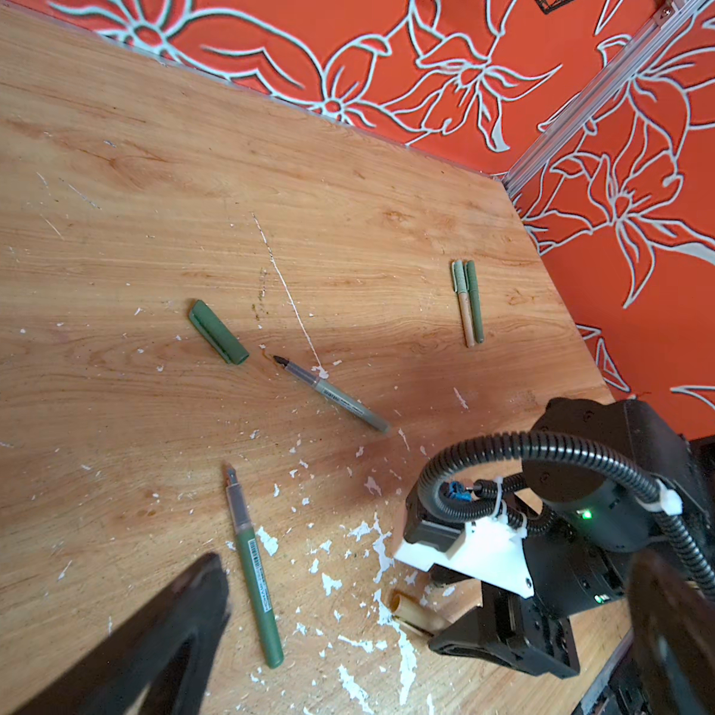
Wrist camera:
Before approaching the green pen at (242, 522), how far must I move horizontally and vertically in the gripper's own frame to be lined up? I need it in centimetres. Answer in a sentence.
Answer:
In the gripper frame, pointing the fingers straight at the green pen at (242, 522) calls for a shift of 12.0cm left and 13.7cm down.
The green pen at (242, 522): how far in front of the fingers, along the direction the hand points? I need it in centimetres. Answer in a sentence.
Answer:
The approach-axis offset between the TCP and the green pen at (242, 522) is 13.1cm.
